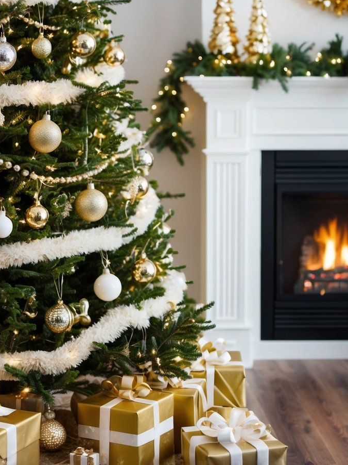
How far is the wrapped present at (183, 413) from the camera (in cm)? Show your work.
Endpoints: (149, 373), (180, 453)
Physical size ≈ 26.1 cm
Size in the image = √((180 - 149)² + (453 - 373)²) = 86 px
Focal length ≈ 620 px
Distance = focal length · physical size / size in the image = 620 · 26.1 / 86 = 188.2 cm
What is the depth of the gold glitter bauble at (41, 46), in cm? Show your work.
Endpoints: (49, 39), (34, 56)
Physical size ≈ 6.4 cm
Size in the image = √((49 - 34)² + (56 - 39)²) = 23 px
Distance = focal length · physical size / size in the image = 620 · 6.4 / 23 = 172.5 cm
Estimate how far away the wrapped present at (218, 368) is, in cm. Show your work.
Endpoints: (218, 338), (218, 406)
Physical size ≈ 22.8 cm
Size in the image = 406 - 338 = 68 px
Distance = focal length · physical size / size in the image = 620 · 22.8 / 68 = 207.9 cm
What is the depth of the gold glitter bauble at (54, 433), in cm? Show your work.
Endpoints: (53, 419), (53, 451)
Physical size ≈ 9.6 cm
Size in the image = 451 - 419 = 32 px
Distance = focal length · physical size / size in the image = 620 · 9.6 / 32 = 186.0 cm
